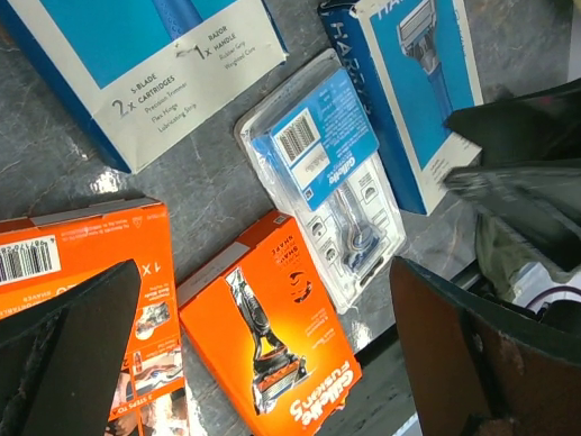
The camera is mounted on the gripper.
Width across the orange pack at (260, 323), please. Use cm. Approx. 10.2 cm.
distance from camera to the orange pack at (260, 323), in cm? Approx. 29.9 cm.
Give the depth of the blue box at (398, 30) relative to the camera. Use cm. Approx. 31.1 cm.
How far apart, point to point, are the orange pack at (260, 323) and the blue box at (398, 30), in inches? Approx. 8.9 in.
